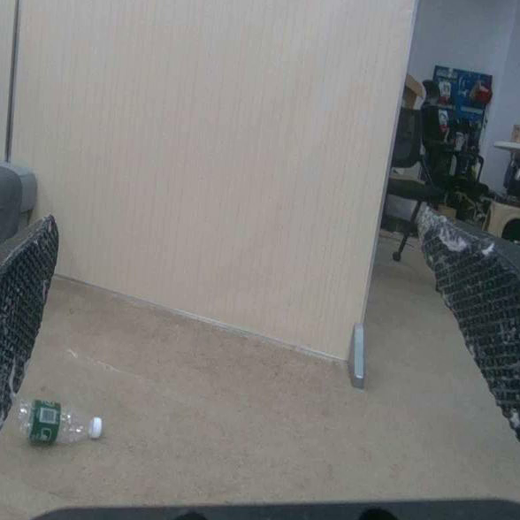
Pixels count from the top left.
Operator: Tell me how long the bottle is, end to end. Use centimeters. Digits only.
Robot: 16.1
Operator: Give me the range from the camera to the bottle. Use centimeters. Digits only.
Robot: 78.4
